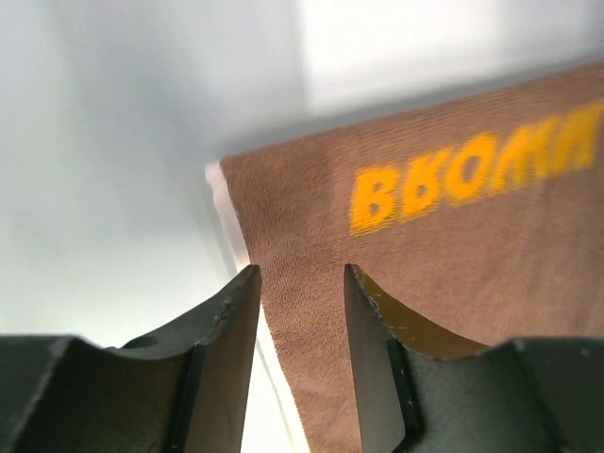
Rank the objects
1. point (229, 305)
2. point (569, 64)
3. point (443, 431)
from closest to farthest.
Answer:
point (443, 431) < point (229, 305) < point (569, 64)

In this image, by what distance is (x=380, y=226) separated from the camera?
0.19 metres

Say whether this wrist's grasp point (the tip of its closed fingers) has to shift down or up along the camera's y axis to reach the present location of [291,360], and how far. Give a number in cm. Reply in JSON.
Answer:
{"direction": "down", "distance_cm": 5.3}

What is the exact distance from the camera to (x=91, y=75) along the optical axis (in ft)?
0.43

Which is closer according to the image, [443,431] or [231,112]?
[443,431]

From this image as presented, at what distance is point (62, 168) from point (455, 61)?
17.1cm

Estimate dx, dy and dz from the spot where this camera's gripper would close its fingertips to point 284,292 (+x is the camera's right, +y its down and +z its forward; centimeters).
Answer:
(-0.9, 1.4, 3.6)

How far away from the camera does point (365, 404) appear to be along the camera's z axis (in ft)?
0.31

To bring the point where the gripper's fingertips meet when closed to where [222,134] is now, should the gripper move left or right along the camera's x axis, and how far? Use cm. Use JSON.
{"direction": "left", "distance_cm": 3.2}

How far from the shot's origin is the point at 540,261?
0.739 feet

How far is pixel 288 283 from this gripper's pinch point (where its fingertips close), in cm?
3.7

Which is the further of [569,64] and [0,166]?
[569,64]

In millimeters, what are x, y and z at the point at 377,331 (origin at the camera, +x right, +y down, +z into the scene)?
(16, 23, 82)

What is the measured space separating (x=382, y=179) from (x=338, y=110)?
0.04 meters

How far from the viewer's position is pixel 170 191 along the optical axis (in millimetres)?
155

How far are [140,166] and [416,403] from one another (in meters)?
0.13

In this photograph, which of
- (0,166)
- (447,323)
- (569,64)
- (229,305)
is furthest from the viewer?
(447,323)

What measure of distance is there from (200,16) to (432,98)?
10.5 centimetres

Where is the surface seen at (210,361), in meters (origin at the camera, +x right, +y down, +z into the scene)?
(-0.018, 0.025, 0.069)

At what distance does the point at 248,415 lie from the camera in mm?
215

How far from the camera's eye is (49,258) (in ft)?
0.50

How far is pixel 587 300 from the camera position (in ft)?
0.82

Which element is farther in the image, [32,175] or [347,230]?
[347,230]

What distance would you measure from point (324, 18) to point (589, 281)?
0.24m

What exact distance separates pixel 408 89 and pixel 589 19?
9.5 centimetres

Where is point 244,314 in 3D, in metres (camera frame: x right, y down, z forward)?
(-0.017, 0.025, 0.107)

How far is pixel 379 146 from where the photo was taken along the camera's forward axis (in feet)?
0.55
